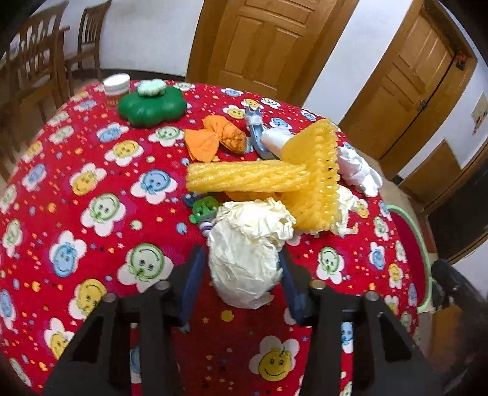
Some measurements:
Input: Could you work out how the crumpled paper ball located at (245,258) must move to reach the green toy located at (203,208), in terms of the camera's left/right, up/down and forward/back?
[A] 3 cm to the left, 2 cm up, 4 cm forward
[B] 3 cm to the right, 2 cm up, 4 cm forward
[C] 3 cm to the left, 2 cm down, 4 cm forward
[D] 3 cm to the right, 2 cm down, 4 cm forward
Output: A
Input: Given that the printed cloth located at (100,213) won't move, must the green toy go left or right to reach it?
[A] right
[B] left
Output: B
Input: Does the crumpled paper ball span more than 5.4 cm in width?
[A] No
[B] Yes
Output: A
